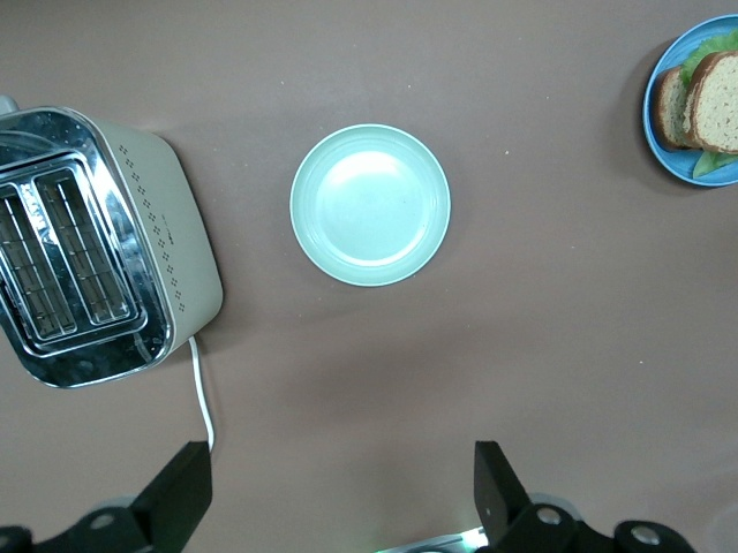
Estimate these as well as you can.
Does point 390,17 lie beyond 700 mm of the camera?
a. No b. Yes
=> a. No
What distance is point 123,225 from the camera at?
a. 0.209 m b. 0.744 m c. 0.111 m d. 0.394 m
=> d. 0.394 m
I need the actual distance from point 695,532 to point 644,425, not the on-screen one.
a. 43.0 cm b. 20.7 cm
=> b. 20.7 cm
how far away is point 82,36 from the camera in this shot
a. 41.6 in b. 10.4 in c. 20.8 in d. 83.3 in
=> c. 20.8 in
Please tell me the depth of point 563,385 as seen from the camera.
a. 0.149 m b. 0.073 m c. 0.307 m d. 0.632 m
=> d. 0.632 m
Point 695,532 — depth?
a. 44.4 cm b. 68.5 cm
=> b. 68.5 cm
